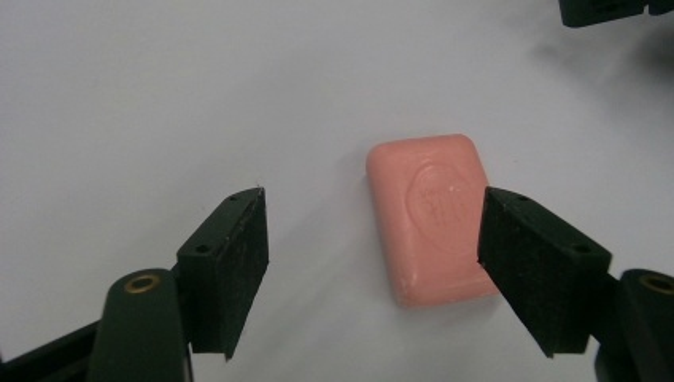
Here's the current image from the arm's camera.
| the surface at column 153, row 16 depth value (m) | 0.232 |
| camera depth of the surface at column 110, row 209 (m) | 0.178 |
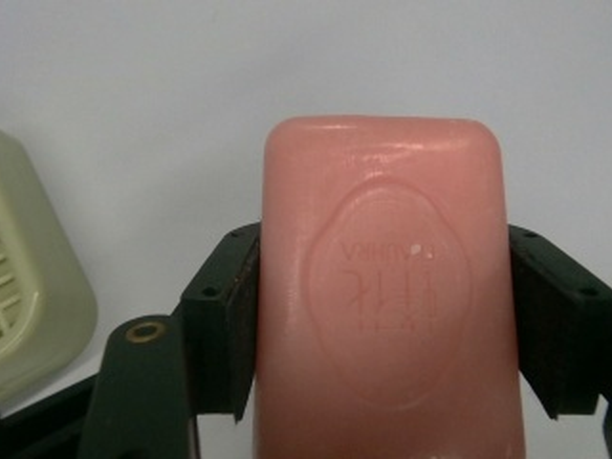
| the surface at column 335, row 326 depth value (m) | 0.077 |
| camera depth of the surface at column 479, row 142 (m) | 0.083 |
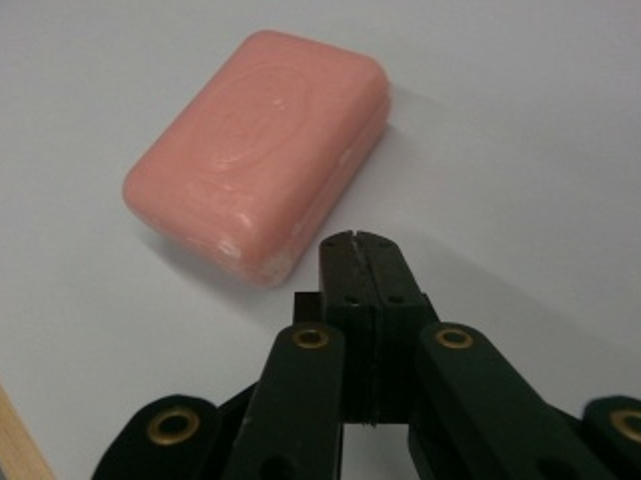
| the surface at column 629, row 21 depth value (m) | 0.153 |
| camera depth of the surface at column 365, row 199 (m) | 0.138 |
